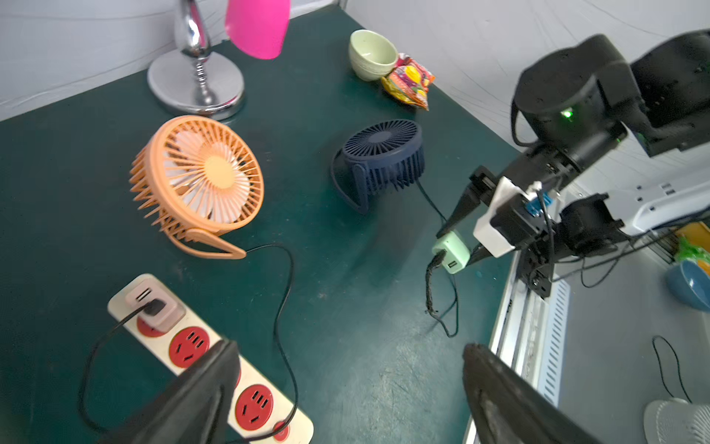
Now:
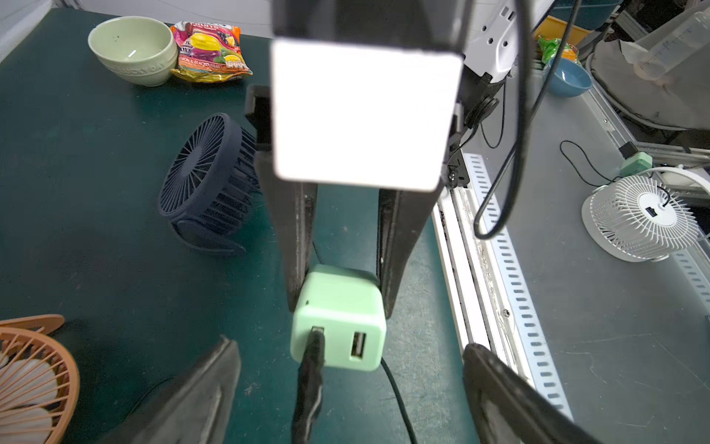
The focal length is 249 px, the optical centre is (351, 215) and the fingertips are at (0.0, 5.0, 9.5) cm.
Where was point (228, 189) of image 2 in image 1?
[388, 168]
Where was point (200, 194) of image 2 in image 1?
[382, 158]
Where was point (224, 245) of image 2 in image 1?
[359, 199]
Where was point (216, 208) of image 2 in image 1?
[376, 173]
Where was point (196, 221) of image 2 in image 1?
[365, 171]
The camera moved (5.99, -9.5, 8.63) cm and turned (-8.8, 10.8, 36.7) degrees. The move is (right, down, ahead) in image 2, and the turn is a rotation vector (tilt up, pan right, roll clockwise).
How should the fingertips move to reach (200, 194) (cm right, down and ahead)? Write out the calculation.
Same point in image 1: (382, 158)
Lens distortion: small
Without the rotation = (382, 158) rotated by (8.8, -10.8, -36.7) degrees = (283, 125)
Parallax in x = 283 − 200 = 83 px
Pixels from centre = 283 − 351 = -68 px
Depth = (focal length × move right − pixels from centre × move ahead) / parallax = (249 × 5.99 − (-68) × 8.63) / 83 = (1491.51 − (-586.84)) / 83 = 2078.35 / 83 = 25.0 cm
Right of the camera ≈ -15.1 cm
Down from the camera ≈ -1.9 cm
From the fingertips = (right, down, depth) − fingertips = (-15.1, -1.9, 25.0) − (0.0, 5.0, 9.5) = (-15.1, -6.9, 15.5) cm
Between the fingers? no
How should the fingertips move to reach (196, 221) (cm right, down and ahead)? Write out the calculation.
Same point in image 1: (365, 171)
Lens distortion: small
Without the rotation = (365, 171) rotated by (8.8, -10.8, -36.7) degrees = (277, 147)
Parallax in x = 277 − 196 = 81 px
Pixels from centre = 277 − 351 = -74 px
Depth = (focal length × move right − pixels from centre × move ahead) / parallax = (249 × 5.99 − (-74) × 8.63) / 81 = (1491.51 − (-638.62)) / 81 = 2130.13 / 81 = 26.3 cm
Right of the camera = (x − centre x) × depth / focal length = (196 − 351) × 26.3 / 249 = -16.4 cm
Down from the camera = (y − centre y) × depth / focal length = (221 − 215) × 26.3 / 249 = 0.6 cm
From the fingertips = (right, down, depth) − fingertips = (-16.4, 0.6, 26.3) − (0.0, 5.0, 9.5) = (-16.4, -4.4, 16.8) cm
Between the fingers? no
